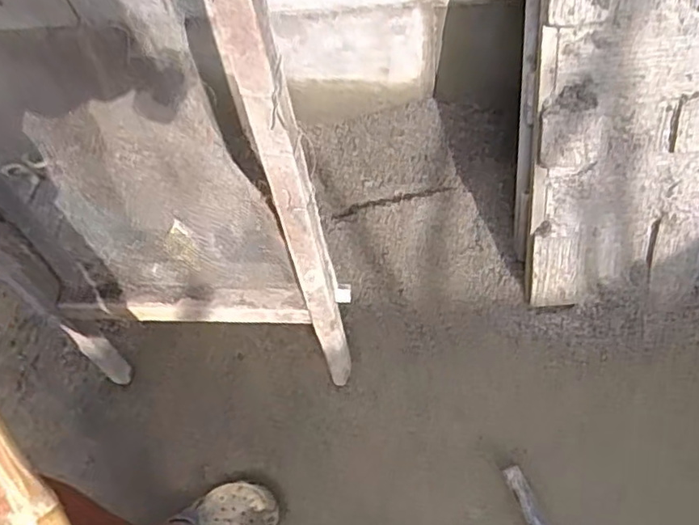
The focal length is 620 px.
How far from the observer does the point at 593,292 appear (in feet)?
4.011

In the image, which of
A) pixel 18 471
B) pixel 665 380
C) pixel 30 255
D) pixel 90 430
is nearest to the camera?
pixel 18 471

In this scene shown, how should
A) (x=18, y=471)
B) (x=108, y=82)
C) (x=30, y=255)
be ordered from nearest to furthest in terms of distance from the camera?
(x=18, y=471)
(x=30, y=255)
(x=108, y=82)

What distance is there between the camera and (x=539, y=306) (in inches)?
49.61

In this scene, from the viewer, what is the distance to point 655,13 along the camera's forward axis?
3.141 ft

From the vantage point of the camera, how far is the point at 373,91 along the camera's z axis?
149.2 centimetres

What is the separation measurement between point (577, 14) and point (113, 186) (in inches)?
47.93

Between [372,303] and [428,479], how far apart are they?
0.397m

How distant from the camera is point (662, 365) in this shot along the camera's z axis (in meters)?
1.182

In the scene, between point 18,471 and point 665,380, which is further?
point 665,380

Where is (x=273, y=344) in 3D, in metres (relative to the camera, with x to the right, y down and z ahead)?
(-0.162, 0.178, 1.338)

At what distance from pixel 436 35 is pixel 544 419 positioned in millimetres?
841

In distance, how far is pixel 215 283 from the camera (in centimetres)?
108.9

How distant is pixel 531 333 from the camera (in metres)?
1.252

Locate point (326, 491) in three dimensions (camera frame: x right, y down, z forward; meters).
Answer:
(-0.043, 0.438, 1.159)

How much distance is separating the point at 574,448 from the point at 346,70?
0.959 m

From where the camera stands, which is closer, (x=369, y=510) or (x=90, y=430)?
(x=369, y=510)

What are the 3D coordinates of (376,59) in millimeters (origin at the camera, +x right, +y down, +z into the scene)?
(63, -453, 1423)

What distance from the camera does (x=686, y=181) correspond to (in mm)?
1093

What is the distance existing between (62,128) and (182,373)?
0.596 m

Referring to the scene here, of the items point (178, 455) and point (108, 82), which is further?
point (108, 82)

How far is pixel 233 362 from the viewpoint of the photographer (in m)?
1.333

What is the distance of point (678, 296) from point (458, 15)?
741 mm
